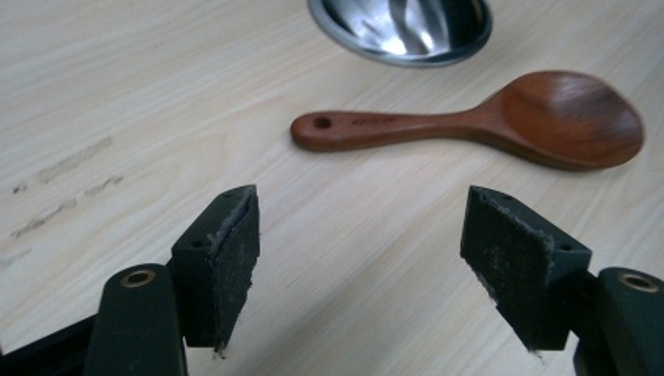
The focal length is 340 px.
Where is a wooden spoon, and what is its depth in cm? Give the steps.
Pixel: (556, 119)
Opposite edges: (296, 120), (639, 120)
Apparent size = 639 - 296 = 343 px
Actual size ~ 21.1 cm
Depth = focal length * actual size / apparent size = 340 * 21.1 / 343 = 20.9 cm
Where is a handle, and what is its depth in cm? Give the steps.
Pixel: (328, 130)
Opposite edges: (292, 131), (476, 131)
Apparent size = 476 - 292 = 184 px
Actual size ~ 10.7 cm
Depth = focal length * actual size / apparent size = 340 * 10.7 / 184 = 19.8 cm
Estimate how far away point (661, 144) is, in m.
0.219
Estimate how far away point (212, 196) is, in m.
0.175
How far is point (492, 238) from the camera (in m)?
0.087
